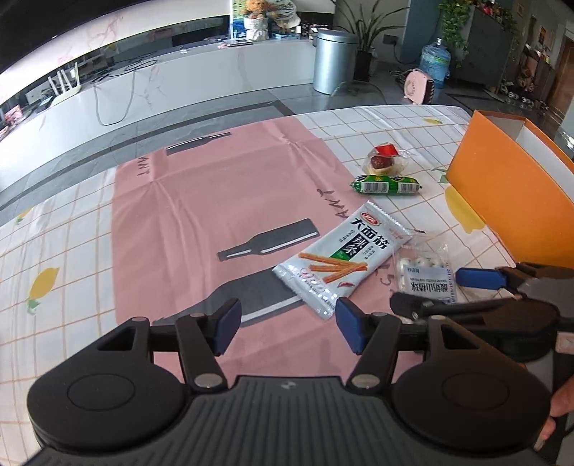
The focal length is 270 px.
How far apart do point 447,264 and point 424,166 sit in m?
0.173

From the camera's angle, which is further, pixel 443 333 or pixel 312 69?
pixel 312 69

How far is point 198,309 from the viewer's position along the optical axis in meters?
0.212

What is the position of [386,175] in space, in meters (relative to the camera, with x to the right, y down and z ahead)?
(0.121, -0.078, 0.303)

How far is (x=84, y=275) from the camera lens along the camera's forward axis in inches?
8.74

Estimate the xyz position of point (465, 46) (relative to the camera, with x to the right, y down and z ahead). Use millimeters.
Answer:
(1629, -1767, 1541)

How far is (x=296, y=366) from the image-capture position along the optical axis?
0.610 feet

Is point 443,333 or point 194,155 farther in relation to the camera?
point 194,155

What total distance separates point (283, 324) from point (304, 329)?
0.056ft

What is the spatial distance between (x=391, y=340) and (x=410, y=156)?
14.10 inches

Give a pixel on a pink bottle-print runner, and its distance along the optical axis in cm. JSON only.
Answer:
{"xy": [201, 200], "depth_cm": 28.7}

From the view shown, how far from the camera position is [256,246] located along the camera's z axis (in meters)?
0.253

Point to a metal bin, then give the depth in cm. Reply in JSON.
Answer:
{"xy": [333, 60], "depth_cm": 126.8}

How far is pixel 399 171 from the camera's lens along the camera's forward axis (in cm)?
30.0

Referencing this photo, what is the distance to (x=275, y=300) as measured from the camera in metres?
0.220

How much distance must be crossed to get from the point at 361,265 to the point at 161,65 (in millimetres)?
1433

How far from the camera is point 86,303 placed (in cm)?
20.4

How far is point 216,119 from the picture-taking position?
120.4 centimetres

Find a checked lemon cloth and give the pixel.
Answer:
[54, 229]

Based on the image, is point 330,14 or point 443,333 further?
point 330,14
